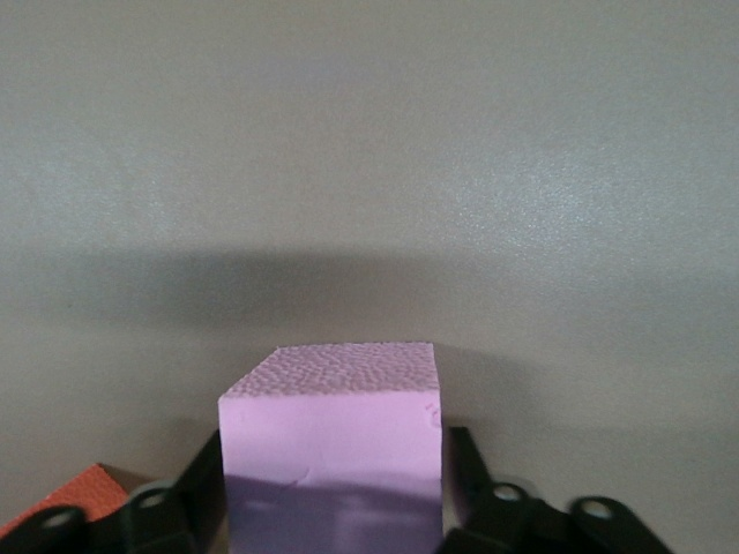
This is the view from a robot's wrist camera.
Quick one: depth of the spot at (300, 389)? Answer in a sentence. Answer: The camera is 4.9 inches from the spot at (300, 389).
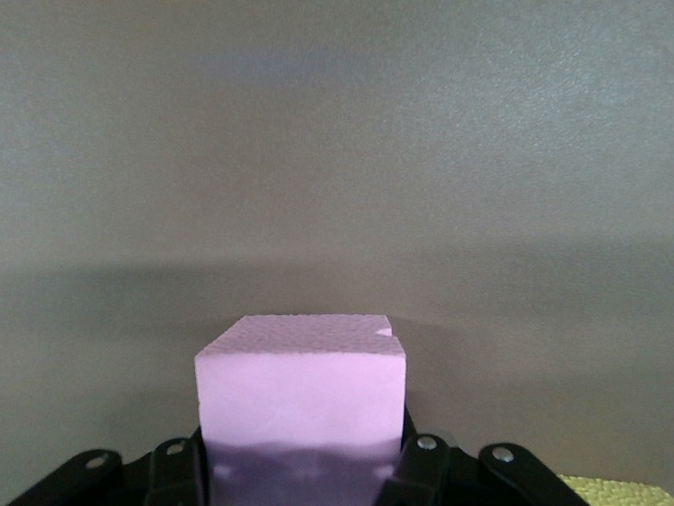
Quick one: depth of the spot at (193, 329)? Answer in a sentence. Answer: The camera is 7.0 inches from the spot at (193, 329).
